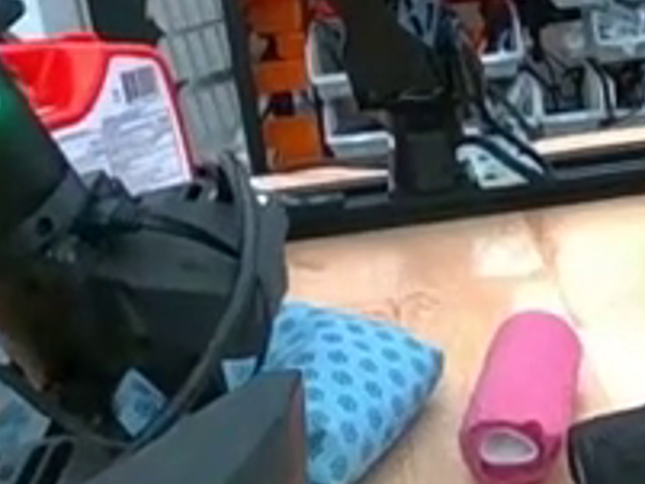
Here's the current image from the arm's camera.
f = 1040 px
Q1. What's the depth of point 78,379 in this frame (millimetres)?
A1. The camera is 383 millimetres from point 78,379.

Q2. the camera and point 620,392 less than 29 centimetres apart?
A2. no

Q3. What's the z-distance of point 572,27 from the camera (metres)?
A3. About 2.356 metres.

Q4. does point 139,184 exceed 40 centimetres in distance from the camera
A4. yes

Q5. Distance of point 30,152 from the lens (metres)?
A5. Close to 0.353 metres.

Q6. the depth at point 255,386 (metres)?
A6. 0.102 metres.

